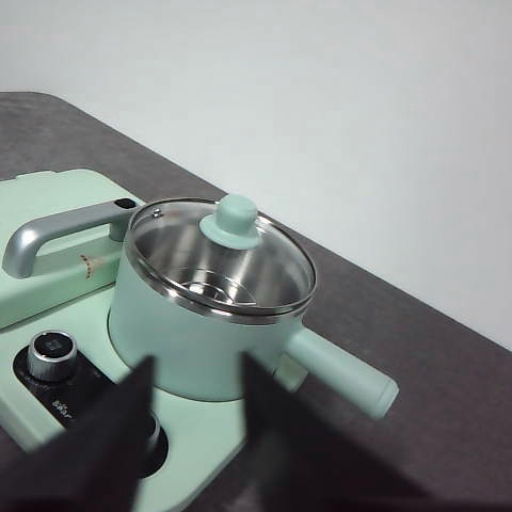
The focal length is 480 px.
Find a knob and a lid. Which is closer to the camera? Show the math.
Knob: at (51, 357), depth ~ 33.5 cm
Lid: at (220, 258), depth ~ 38.7 cm
Comparison: 33.5 < 38.7
Answer: knob
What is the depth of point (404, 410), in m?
0.50
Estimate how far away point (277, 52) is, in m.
0.74
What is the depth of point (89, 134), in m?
0.92
